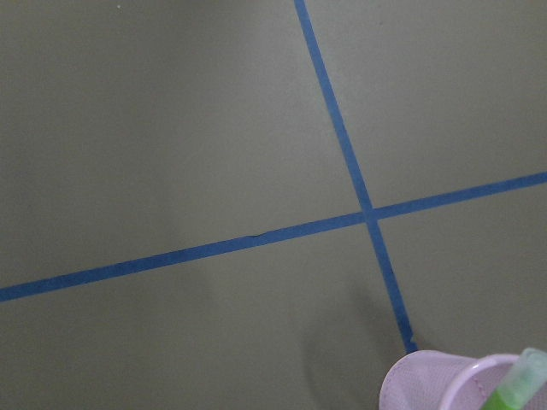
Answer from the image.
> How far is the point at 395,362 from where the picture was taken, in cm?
approximately 30.3 cm
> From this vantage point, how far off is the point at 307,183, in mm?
approximately 337 mm
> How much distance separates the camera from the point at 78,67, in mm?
approximately 350 mm
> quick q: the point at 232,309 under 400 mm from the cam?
yes
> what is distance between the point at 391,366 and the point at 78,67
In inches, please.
approximately 14.3 in
